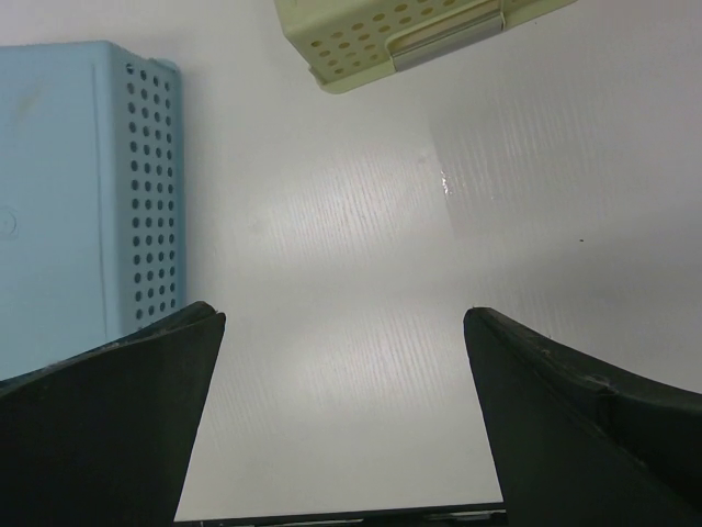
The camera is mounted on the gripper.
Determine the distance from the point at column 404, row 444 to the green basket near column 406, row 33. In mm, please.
313 mm.

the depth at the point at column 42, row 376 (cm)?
8.1 cm.

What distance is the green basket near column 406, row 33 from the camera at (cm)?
29.0 cm.

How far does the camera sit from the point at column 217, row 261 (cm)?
39.0 cm.

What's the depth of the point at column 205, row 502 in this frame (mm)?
415 mm.

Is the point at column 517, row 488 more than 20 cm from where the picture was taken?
No.

